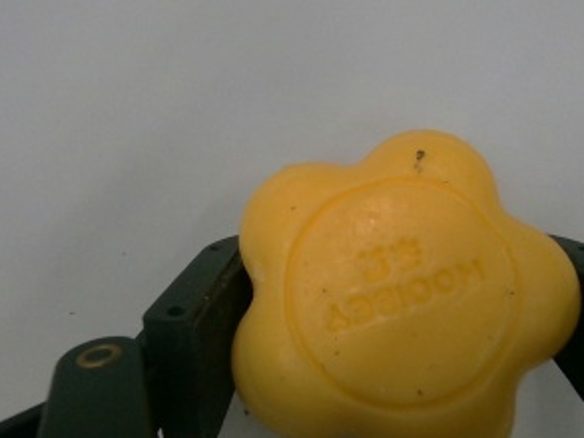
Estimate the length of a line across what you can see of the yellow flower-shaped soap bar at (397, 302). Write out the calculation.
Actual span ≈ 5.3 cm
Edges: (245, 214), (521, 375)
Apparent span = √((521 - 245)² + (375 - 214)²) = 320 px
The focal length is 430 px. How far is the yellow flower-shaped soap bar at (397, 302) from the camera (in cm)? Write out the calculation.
Distance = focal length × actual span / apparent span = 430 × 5.3 / 320 = 7.1 cm
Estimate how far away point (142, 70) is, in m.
0.124
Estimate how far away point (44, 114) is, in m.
0.121
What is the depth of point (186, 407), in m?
0.068
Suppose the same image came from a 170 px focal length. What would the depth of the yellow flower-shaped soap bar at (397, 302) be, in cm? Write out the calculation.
Distance = focal length × actual span / apparent span = 170 × 5.3 / 320 = 2.8 cm
